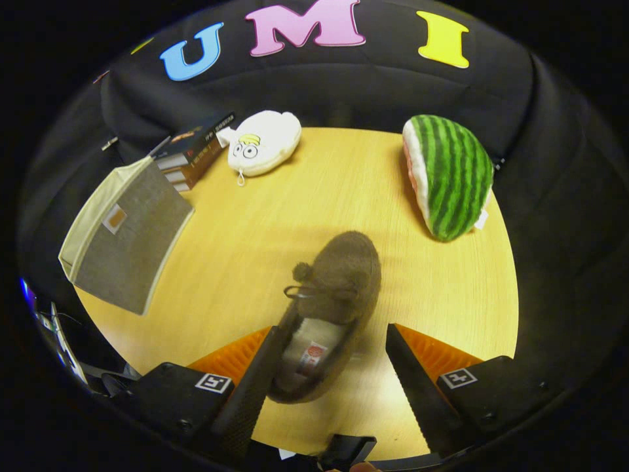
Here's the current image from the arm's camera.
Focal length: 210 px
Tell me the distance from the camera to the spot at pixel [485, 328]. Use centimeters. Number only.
19.9

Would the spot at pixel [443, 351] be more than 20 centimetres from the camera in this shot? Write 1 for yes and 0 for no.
0

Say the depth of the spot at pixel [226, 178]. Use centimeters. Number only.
46.5

